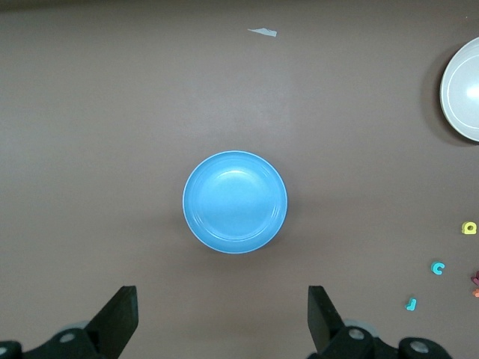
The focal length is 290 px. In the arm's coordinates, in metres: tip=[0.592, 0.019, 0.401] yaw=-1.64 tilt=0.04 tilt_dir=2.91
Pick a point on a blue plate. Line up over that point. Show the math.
Blue plate: at (236, 203)
Where the gripper would land: (238, 188)
Offset right in the image ≈ -0.004 m
Offset up in the image ≈ -0.028 m
Image right, in the arm's axes = (cos(yaw), sin(yaw)) = (cos(-1.64), sin(-1.64)) = (-0.069, -0.998)
Image up, in the arm's axes = (-sin(yaw), cos(yaw)) = (0.998, -0.069)
Move = offset right × image right + offset up × image up = -0.004 × (-0.069, -0.998) + (-0.028) × (0.998, -0.069) = (-0.028, 0.006) m
New position = tip + move = (0.592, 0.019) + (-0.028, 0.006) = (0.564, 0.025) m
Distance to move = √((-0.028)² + 0.006²) = 0.029 m
Lined up before the move (within 0.02 m)? 0.029 ≥ 0.02, so no
